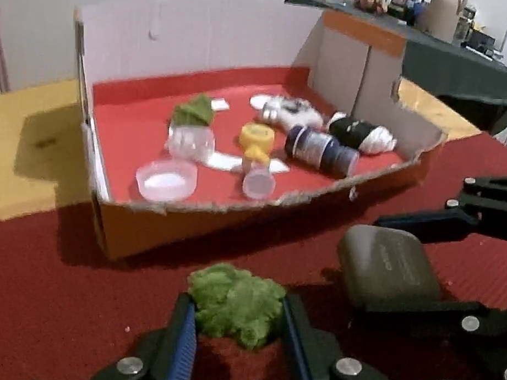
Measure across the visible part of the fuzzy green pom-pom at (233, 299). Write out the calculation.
Actual size ≈ 2.5 cm
Endpoints: (221, 337), (243, 269)
Size in the image = √((243 − 221)² + (337 − 269)²) = 71 px
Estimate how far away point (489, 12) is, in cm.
117.0
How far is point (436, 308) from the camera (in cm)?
11.2
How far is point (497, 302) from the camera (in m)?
0.174
